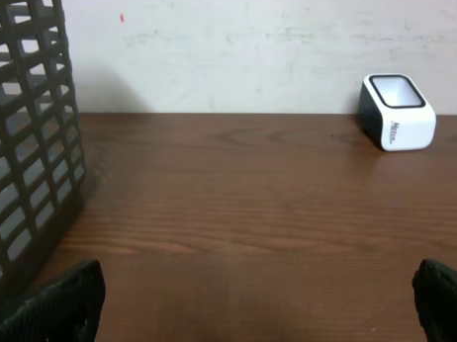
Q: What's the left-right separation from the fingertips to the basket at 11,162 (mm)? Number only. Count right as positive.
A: -178
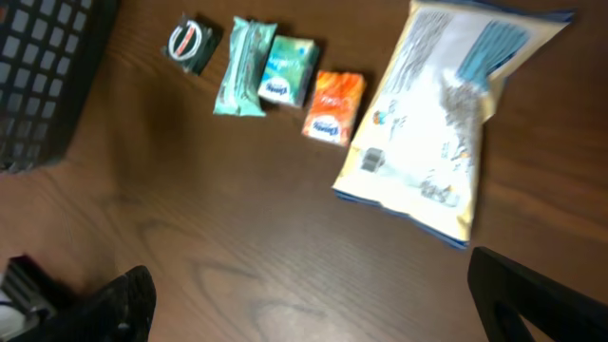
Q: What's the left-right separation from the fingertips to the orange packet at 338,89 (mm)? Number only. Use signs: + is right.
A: +37
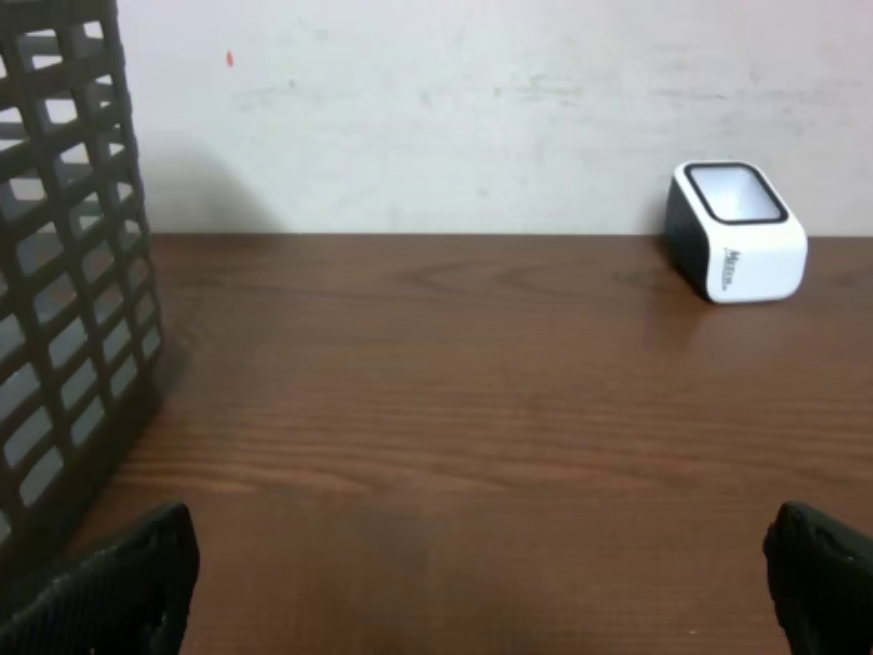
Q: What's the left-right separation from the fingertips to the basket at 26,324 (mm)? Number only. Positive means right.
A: -178
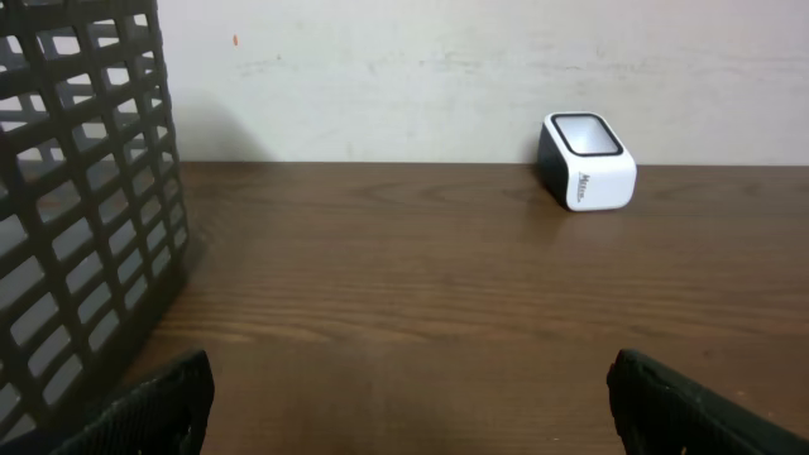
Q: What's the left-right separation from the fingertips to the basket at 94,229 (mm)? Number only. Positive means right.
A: -178
